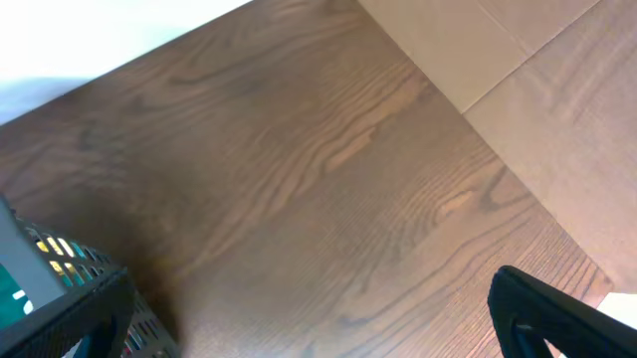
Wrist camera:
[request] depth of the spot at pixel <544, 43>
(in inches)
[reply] It's about 16.4 in away.
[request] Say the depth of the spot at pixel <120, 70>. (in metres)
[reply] I'd estimate 0.533 m.
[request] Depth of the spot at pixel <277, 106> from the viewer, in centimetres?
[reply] Looks like 55.4 cm.
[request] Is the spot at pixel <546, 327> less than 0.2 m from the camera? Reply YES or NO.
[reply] YES.
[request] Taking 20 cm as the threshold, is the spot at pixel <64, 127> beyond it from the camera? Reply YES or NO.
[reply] YES.
